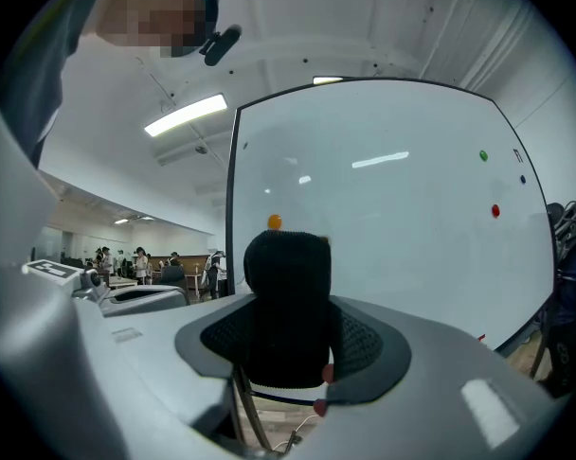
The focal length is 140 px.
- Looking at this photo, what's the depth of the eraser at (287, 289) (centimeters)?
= 8.9
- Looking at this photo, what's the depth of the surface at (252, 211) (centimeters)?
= 32.0
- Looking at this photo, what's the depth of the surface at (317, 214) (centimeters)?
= 27.7
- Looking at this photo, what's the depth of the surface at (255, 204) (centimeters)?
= 32.0
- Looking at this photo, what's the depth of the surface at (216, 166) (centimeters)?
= 327.4
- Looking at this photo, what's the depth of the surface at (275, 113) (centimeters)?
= 35.6
